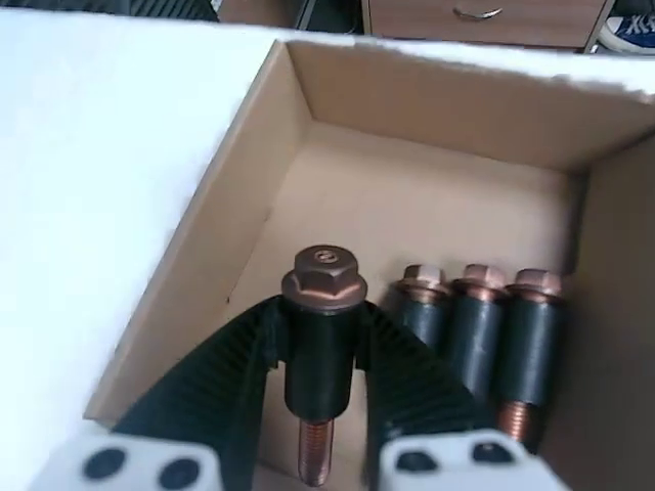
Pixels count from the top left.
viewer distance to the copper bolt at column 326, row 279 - 12.0 cm
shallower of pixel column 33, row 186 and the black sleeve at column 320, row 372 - the black sleeve at column 320, row 372
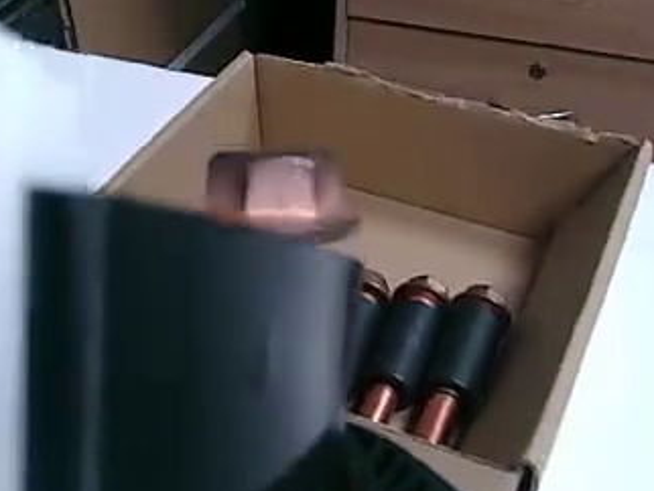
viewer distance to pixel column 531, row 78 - 137.1 cm
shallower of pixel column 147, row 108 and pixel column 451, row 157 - pixel column 451, row 157
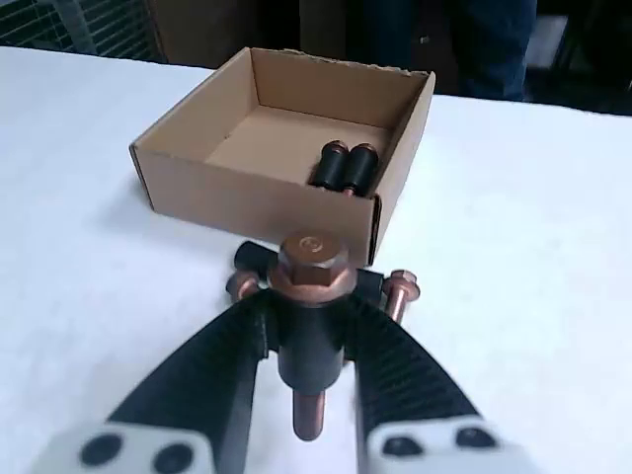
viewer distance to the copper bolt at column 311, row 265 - 11.3 cm
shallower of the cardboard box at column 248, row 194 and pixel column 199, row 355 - pixel column 199, row 355
